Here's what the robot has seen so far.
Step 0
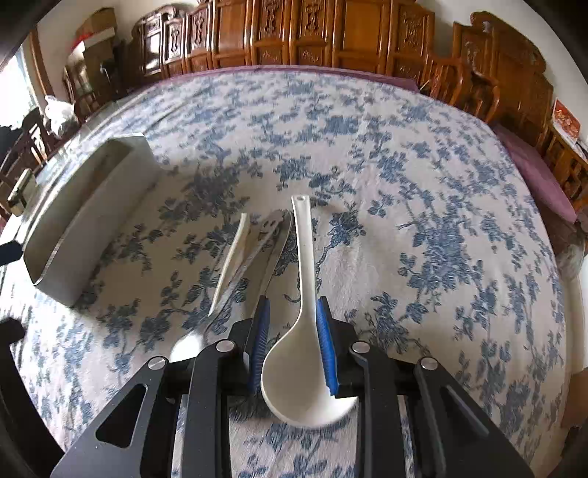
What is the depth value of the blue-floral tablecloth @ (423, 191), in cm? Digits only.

20.2

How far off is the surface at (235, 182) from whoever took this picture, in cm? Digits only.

21.4

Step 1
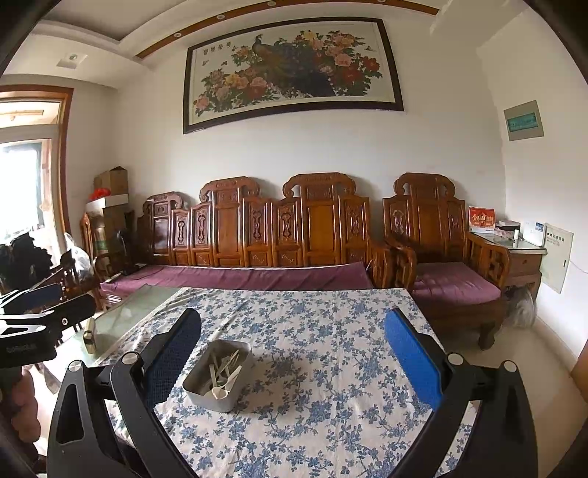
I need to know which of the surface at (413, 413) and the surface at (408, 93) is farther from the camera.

surface at (408, 93)

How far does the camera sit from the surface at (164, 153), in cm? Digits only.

171.5

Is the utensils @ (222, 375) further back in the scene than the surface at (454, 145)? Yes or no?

no

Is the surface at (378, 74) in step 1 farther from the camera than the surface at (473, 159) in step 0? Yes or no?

yes

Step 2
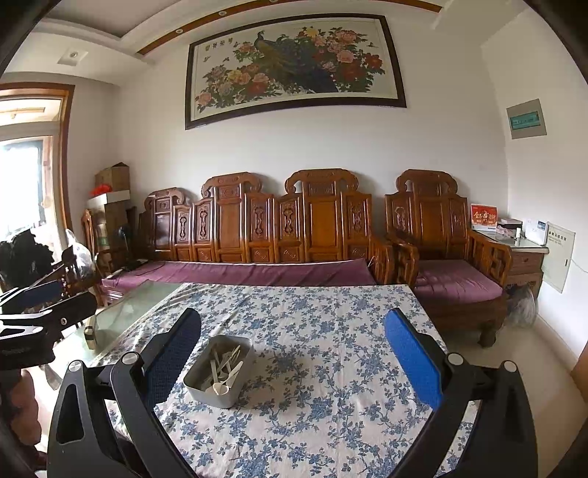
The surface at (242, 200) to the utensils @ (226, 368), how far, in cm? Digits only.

134.2

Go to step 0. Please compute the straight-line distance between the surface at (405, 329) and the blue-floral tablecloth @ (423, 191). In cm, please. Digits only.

14.5

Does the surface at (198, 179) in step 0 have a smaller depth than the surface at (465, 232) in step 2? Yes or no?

yes

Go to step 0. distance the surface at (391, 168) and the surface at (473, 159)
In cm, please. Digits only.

17.9

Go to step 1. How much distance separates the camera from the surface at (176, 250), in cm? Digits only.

178.1

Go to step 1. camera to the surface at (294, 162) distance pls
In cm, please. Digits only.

158.0

